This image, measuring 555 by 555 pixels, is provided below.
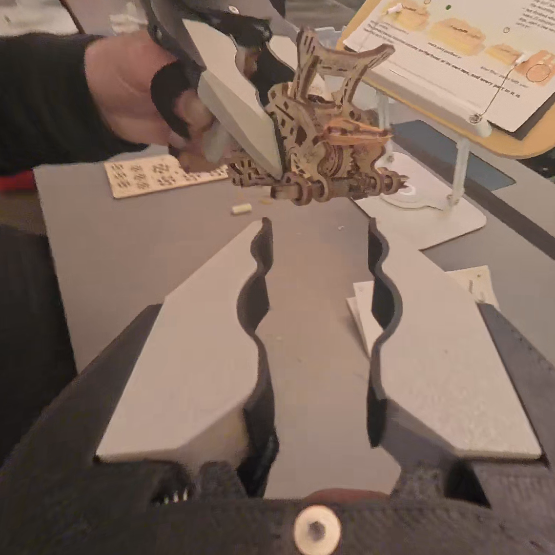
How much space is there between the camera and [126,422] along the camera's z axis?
71 millimetres

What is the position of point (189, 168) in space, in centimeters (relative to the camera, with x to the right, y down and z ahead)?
(-6.3, -8.2, 30.0)

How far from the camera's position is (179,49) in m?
0.201

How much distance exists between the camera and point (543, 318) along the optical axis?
43.1 centimetres

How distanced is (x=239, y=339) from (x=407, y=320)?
3.7 centimetres

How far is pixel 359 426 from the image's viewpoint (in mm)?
348

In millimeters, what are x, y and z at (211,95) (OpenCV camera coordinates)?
(-32, -93, 201)

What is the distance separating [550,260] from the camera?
0.498 meters

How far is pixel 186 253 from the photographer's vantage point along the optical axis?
1.621ft

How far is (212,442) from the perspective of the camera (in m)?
0.068

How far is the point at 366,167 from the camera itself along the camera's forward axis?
19.6 centimetres

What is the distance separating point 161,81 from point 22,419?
29.6 cm

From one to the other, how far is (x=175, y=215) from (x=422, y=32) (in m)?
0.397

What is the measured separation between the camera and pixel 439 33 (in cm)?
45.2

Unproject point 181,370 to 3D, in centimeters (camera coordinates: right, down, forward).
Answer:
(-1.8, 1.8, 7.9)
